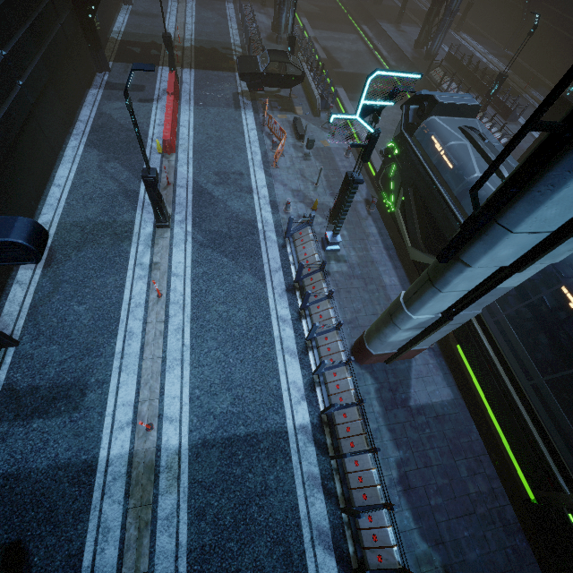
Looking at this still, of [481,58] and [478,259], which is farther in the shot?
[481,58]

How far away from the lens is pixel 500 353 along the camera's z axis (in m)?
8.40

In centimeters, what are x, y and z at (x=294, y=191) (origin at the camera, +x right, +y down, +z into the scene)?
(38, -473, 1421)

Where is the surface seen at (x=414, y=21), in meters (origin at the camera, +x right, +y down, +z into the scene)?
(14.57, -30.21, 32.72)

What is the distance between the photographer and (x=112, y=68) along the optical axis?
18.1m

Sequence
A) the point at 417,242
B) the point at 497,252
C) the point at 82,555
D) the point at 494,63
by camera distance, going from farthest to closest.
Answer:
1. the point at 494,63
2. the point at 417,242
3. the point at 82,555
4. the point at 497,252

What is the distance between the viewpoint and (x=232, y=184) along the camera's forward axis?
13.8 meters

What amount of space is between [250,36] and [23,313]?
23843 millimetres

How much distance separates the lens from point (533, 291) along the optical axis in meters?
8.23

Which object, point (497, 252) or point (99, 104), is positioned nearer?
point (497, 252)

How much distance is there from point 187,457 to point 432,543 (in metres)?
6.84

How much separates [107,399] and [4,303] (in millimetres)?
4931

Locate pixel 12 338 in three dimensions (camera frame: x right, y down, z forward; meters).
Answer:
(-8.09, 1.54, 8.45)

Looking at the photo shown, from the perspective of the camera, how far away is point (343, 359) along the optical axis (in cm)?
909

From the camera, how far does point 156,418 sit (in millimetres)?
8133

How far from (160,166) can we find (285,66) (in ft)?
32.3

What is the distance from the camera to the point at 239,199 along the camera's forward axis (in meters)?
13.4

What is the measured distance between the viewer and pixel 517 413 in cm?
800

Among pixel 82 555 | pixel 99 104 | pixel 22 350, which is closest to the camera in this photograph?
pixel 82 555

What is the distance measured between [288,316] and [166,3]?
3193cm

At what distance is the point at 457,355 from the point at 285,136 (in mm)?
13168

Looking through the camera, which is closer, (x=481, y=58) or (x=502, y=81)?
(x=502, y=81)

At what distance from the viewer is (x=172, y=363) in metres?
9.02
